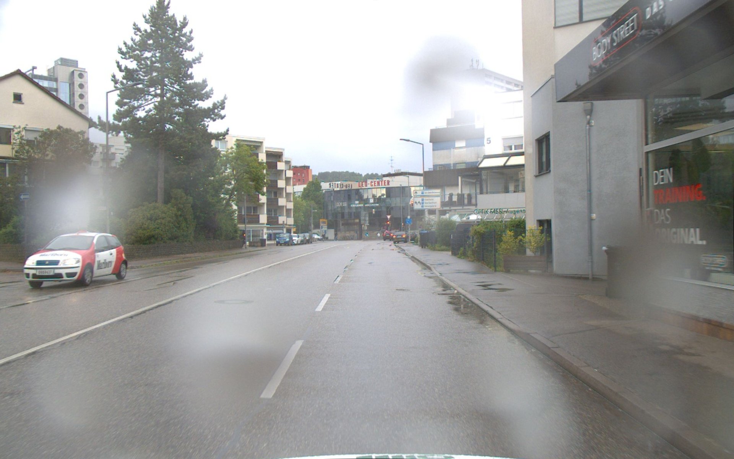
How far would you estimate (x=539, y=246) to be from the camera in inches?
821

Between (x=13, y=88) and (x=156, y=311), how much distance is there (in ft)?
124

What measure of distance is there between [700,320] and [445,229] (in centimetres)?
3762

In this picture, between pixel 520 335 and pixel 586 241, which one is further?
pixel 586 241

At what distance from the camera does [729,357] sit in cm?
627

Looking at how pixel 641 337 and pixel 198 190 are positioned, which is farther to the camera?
pixel 198 190

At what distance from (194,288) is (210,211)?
1293 inches

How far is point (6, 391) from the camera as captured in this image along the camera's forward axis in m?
5.76

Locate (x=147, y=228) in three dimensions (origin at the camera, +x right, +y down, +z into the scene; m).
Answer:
(-14.22, 0.17, 38.85)

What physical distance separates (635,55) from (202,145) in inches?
1539

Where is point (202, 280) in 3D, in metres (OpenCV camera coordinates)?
(-4.94, 1.51, 17.87)

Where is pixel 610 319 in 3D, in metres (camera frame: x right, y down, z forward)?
(3.60, 1.35, 9.33)

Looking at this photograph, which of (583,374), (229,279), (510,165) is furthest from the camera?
(510,165)

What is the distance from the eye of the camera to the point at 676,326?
817 cm

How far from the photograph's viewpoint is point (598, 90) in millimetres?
9139

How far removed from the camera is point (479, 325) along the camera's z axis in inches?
388

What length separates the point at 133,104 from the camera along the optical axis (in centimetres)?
4385

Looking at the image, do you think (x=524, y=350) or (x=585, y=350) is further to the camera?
(x=524, y=350)

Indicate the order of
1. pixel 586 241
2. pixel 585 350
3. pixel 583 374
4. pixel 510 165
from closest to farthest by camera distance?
pixel 583 374
pixel 585 350
pixel 586 241
pixel 510 165

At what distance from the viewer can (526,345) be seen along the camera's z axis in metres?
8.08

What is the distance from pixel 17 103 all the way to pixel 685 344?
148 feet

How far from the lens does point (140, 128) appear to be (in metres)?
40.6

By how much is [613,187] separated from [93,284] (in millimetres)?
15695
